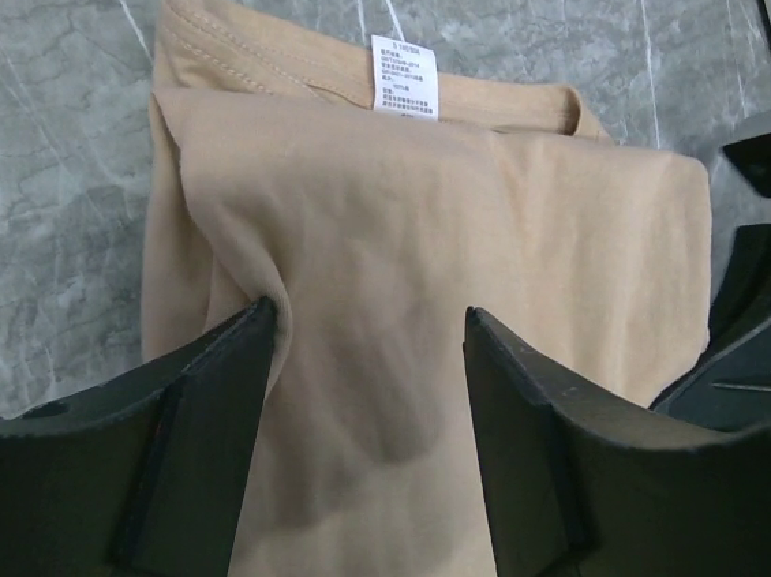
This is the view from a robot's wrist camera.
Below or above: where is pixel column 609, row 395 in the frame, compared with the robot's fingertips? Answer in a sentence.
Pixel column 609, row 395 appears below the robot's fingertips in the frame.

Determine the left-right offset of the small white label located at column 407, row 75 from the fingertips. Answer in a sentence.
The side-to-side move that centers the gripper on the small white label located at column 407, row 75 is 1.2 cm right.

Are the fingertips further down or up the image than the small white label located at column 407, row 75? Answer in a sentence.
In the image, the fingertips appear further down.

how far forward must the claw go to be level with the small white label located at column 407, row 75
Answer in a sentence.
In the gripper's forward direction, the gap from the tips to the small white label located at column 407, row 75 measures 10.0 cm.

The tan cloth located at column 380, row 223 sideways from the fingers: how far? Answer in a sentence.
To line the gripper up with the tan cloth, it needs to move 0.3 cm right.

